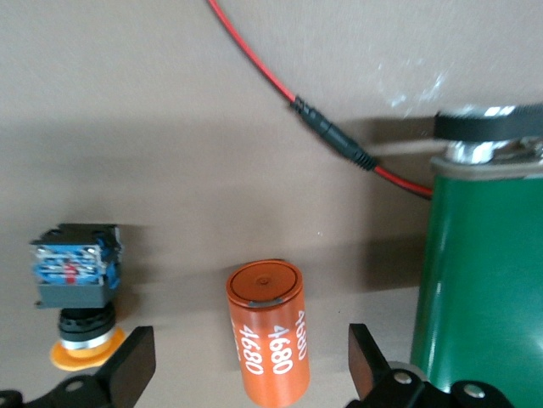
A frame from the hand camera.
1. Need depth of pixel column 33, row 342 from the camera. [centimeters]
Approximately 21.7 centimeters
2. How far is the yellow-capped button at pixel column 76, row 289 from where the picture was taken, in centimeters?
Approximately 17.6 centimeters
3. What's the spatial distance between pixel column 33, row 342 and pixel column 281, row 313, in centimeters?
Approximately 17.2 centimeters
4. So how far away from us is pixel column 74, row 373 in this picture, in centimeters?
Approximately 22.2 centimeters
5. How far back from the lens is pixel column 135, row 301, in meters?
Approximately 0.214 meters
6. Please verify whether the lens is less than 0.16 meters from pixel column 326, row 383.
No
